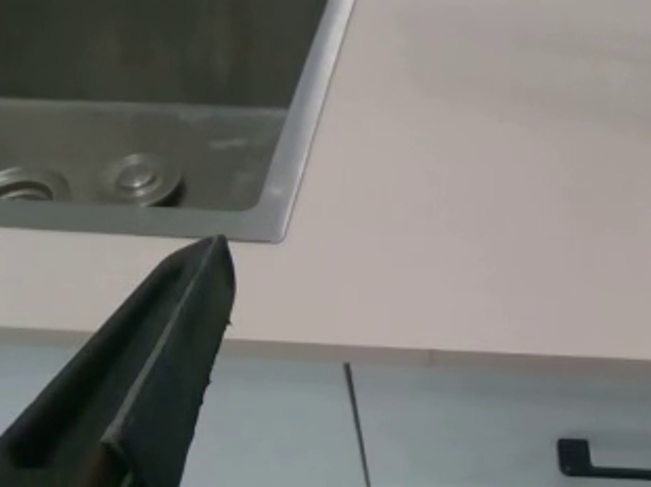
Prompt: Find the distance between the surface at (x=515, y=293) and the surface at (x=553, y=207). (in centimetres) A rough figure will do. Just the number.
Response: 8

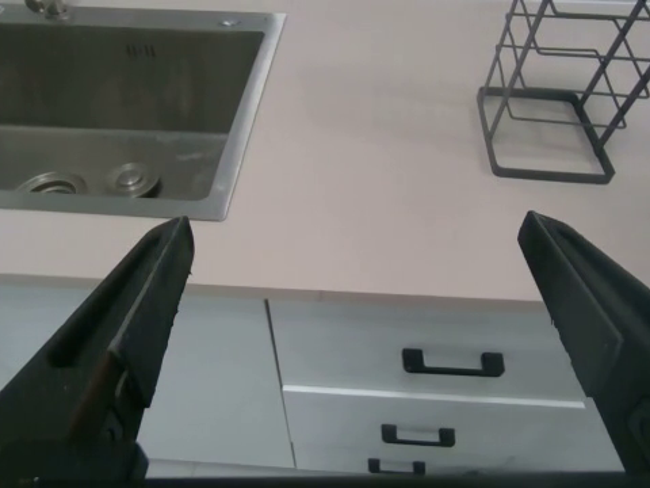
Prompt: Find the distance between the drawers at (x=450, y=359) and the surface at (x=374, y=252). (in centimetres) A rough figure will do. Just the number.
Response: 17

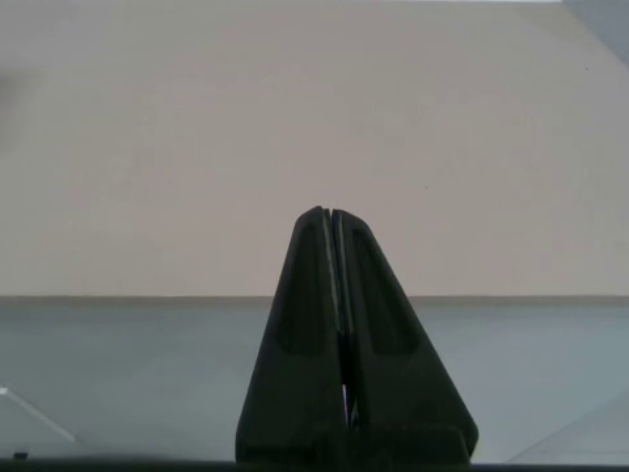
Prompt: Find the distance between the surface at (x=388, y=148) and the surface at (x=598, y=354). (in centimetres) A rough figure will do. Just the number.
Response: 31

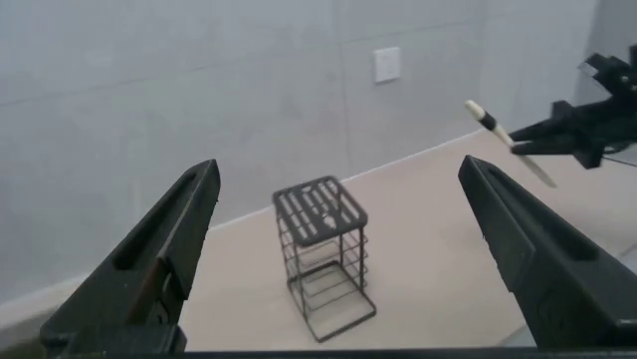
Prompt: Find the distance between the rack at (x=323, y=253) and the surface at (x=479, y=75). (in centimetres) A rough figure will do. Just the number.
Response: 89

